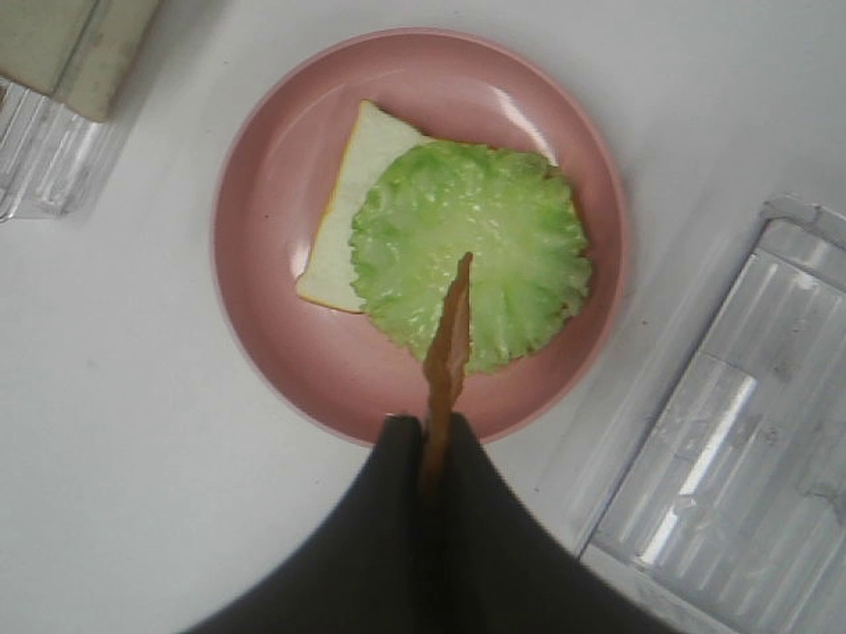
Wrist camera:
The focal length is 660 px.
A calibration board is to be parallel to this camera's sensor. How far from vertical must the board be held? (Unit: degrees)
82
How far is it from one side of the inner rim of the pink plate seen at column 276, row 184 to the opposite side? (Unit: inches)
8
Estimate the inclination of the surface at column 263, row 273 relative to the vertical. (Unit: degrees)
65
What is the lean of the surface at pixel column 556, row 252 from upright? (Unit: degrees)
85
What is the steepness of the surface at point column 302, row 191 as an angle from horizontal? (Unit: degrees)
6
